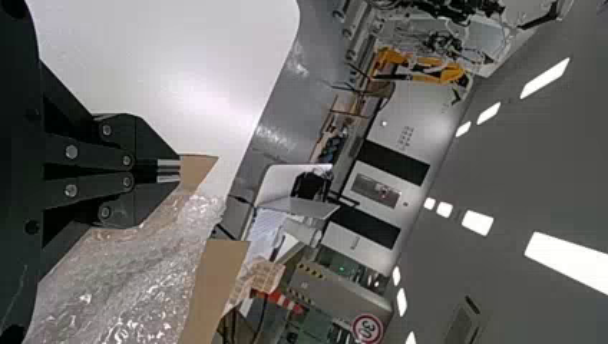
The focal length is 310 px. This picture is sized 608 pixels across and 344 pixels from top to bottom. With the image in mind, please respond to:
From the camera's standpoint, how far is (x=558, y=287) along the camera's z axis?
2.525 m

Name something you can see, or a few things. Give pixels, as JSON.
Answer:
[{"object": "bubble wrap", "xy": [128, 285]}]

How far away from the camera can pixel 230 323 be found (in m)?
1.745

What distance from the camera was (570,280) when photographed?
96.38 inches

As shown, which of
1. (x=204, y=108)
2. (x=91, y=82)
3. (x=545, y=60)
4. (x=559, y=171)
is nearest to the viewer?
(x=91, y=82)

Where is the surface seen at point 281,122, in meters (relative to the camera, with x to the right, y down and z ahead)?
(-0.241, -0.507, 3.286)

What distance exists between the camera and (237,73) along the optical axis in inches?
17.39

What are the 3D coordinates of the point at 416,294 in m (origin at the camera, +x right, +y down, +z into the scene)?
(2.231, 2.480, 6.158)

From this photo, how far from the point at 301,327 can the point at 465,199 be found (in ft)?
20.337

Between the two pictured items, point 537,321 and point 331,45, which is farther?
point 331,45

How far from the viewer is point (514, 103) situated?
5.265 metres

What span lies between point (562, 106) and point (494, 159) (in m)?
1.559

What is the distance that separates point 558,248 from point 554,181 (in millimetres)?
850

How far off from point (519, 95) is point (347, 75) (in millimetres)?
3007

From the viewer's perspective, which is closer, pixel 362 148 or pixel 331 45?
pixel 331 45

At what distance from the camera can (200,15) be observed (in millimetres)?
334

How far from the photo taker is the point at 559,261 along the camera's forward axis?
2644 mm

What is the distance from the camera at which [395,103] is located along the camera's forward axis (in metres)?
8.758
